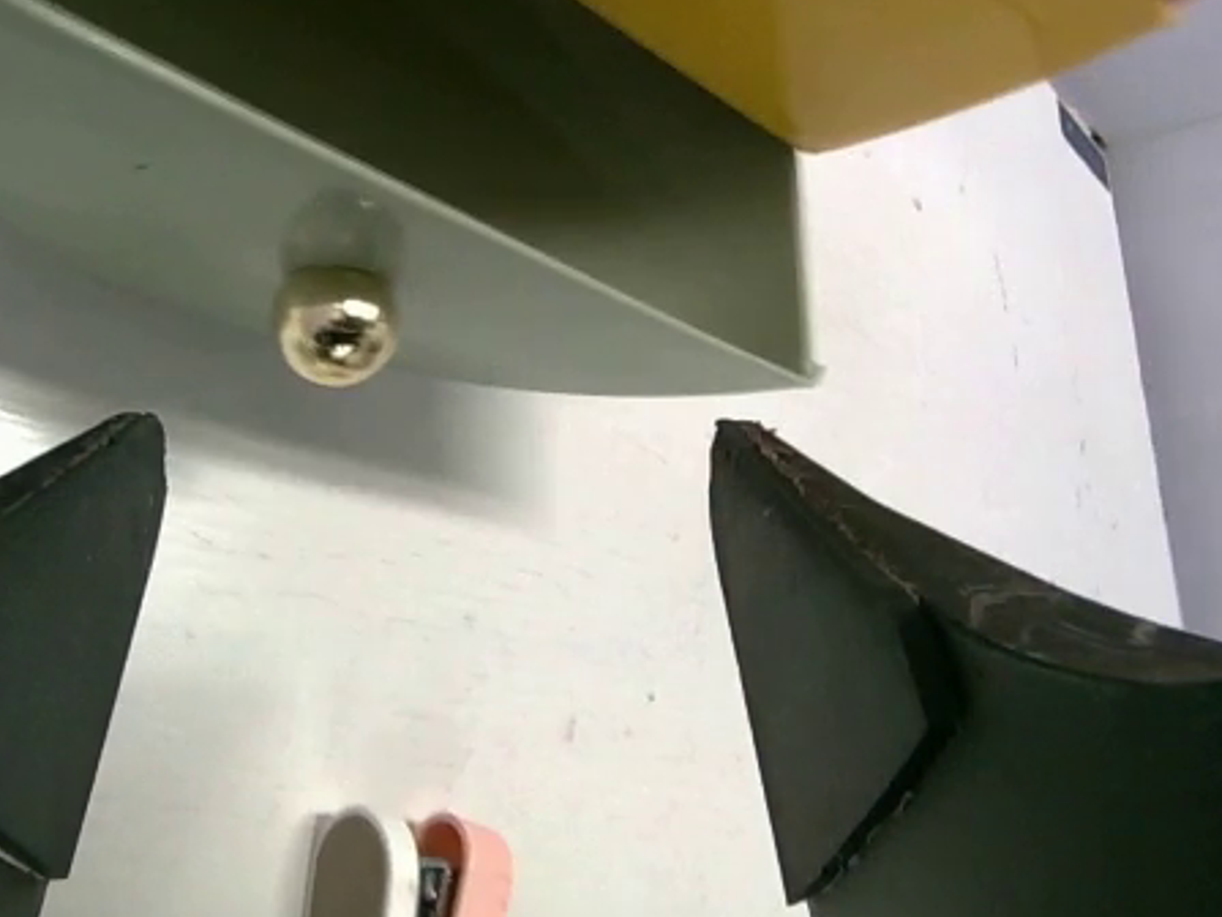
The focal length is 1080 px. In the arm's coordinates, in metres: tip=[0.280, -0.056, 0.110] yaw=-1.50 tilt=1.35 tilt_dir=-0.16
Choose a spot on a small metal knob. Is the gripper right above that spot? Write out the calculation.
Small metal knob: pixel (334, 328)
Where the gripper would land: (93, 527)
Error right in the image ≈ 0.009 m
Error up in the image ≈ 0.028 m
Image right, in the arm's axes = (cos(yaw), sin(yaw)) = (cos(-1.50), sin(-1.50)) = (0.071, -0.997)
Image up, in the arm's axes = (-sin(yaw), cos(yaw)) = (0.997, 0.071)
Move = error right × image right + error up × image up = 0.009 × (0.071, -0.997) + 0.028 × (0.997, 0.071) = (0.029, -0.007) m
Goal = tip + move = (0.280, -0.056) + (0.029, -0.007) = (0.309, -0.063) m
Length of the move = √(0.029² + (-0.007)²) = 0.030 m
Lined up (within 0.02 m)? 0.030 ≥ 0.02, so no
